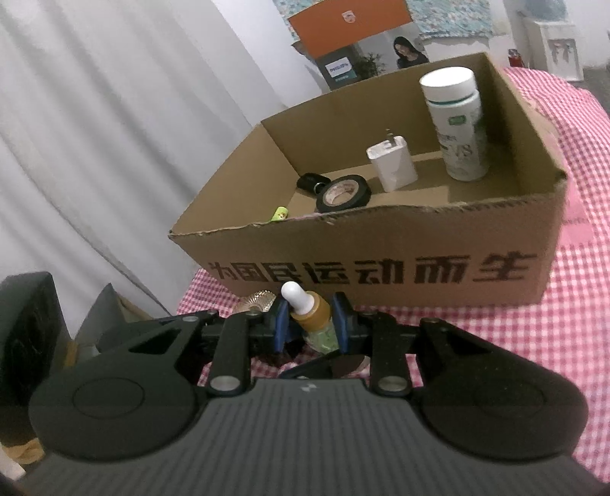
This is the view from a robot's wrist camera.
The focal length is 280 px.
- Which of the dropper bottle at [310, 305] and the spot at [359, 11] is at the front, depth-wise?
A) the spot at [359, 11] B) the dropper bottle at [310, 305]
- B)
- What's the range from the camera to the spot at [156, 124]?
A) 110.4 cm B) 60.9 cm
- A)
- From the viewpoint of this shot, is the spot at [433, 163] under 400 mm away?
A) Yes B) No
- A)
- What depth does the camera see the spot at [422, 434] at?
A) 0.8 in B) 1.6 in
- B)
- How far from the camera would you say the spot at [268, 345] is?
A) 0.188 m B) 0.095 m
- B)
